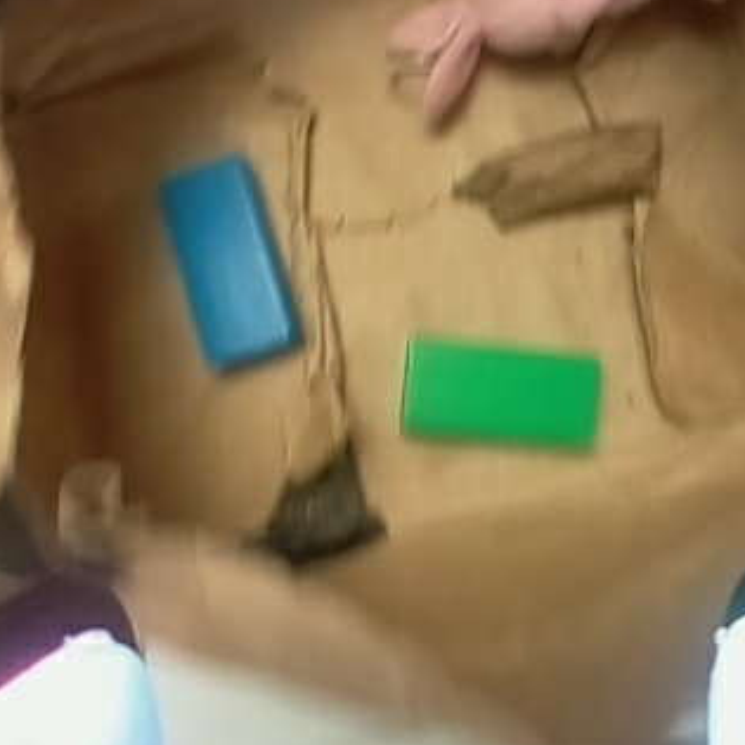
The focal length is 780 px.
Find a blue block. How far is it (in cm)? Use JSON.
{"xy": [214, 204], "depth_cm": 24.4}
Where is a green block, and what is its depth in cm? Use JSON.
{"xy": [471, 393], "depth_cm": 24.5}
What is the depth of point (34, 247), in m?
0.256
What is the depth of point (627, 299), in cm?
25.9
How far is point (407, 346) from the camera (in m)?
0.247
